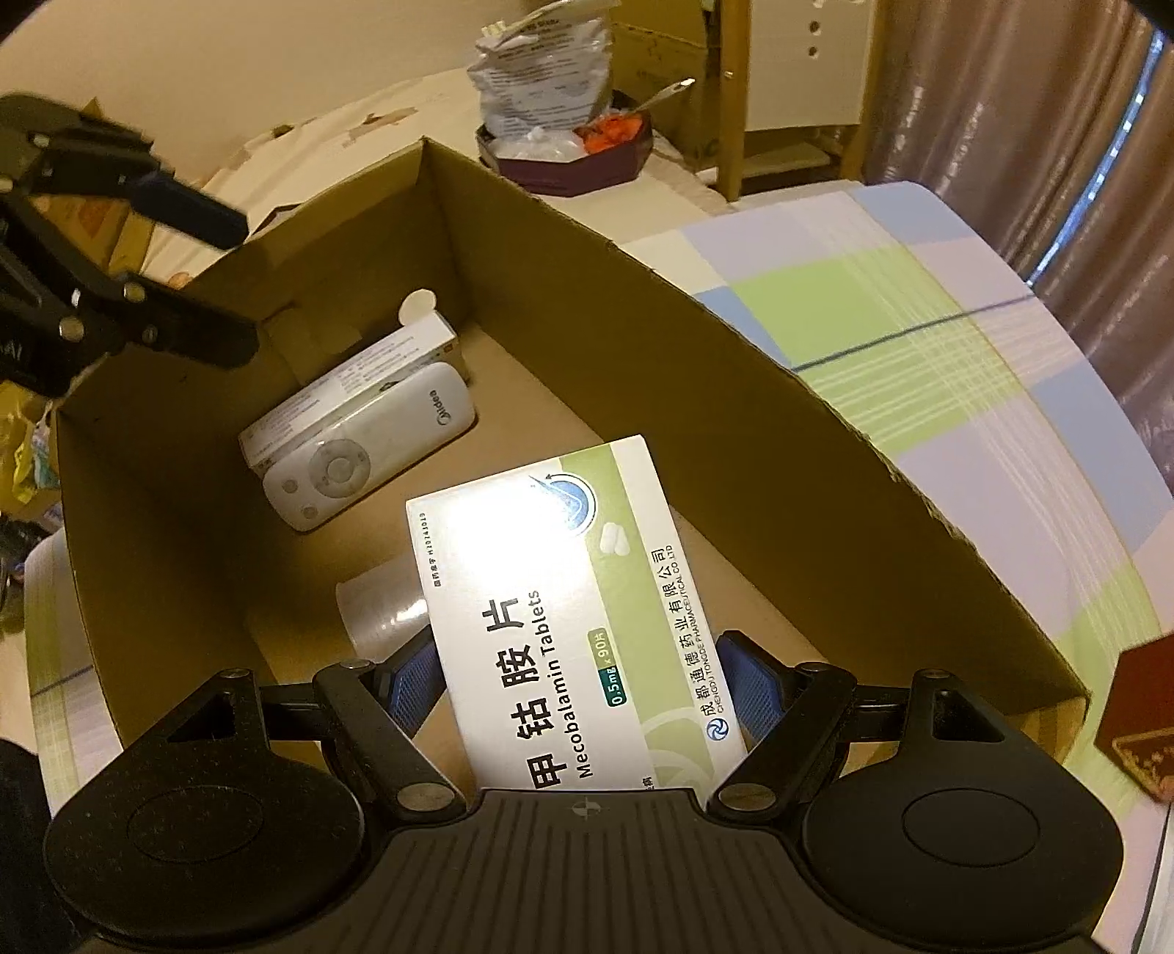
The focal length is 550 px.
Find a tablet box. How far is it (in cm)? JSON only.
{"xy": [558, 610], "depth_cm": 11.8}
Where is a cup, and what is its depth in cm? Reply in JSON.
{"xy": [382, 602], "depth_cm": 21.6}
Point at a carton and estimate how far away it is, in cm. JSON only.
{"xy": [353, 397], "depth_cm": 24.5}
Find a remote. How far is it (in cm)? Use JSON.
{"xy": [367, 456], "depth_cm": 25.3}
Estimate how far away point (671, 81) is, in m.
0.754
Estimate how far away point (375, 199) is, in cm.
20.3
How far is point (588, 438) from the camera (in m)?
0.274
